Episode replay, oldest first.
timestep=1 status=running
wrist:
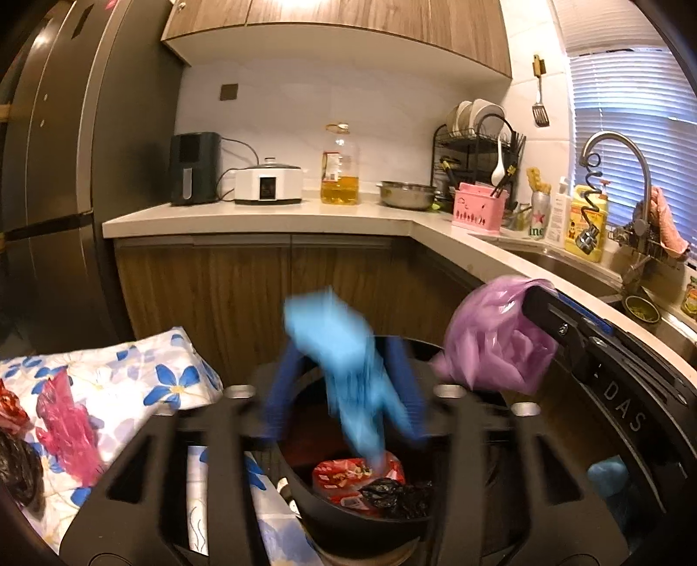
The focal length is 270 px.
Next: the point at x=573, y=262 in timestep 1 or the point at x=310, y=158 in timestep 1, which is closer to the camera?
The point at x=573, y=262 in timestep 1

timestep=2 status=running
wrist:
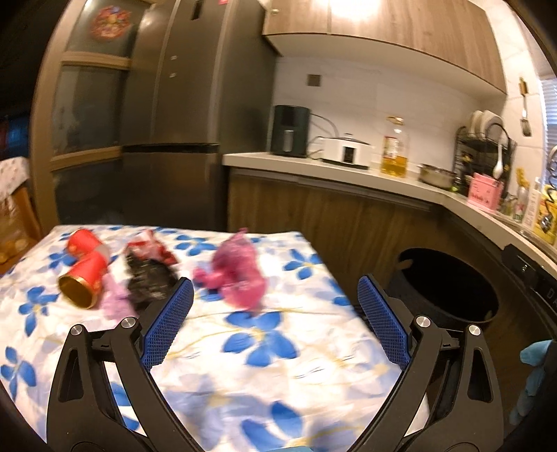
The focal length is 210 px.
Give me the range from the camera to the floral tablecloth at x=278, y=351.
Around 21.7 centimetres

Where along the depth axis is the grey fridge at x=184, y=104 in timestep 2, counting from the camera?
Around 76.5 centimetres

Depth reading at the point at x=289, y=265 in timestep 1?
Around 75.0 centimetres

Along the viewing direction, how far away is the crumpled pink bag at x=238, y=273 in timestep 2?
Around 27.2 centimetres

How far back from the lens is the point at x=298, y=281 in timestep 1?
Around 77.1 centimetres

